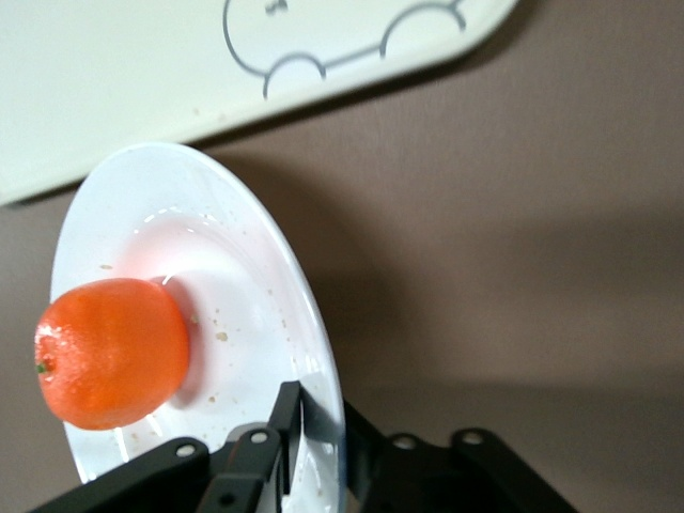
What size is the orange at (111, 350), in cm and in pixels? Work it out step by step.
Actual size ≈ 6.7 cm
Edge pixels: (98, 281), (126, 423)
Apparent size = √((126 − 98)² + (423 − 281)²) = 145 px
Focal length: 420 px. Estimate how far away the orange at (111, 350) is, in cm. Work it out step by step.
Depth = focal length × actual size / apparent size = 420 × 6.7 / 145 = 19.4 cm
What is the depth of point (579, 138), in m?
0.14
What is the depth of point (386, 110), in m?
0.16
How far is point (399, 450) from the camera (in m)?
0.11
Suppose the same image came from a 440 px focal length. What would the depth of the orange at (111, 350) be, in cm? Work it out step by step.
Depth = focal length × actual size / apparent size = 440 × 6.7 / 145 = 20.3 cm
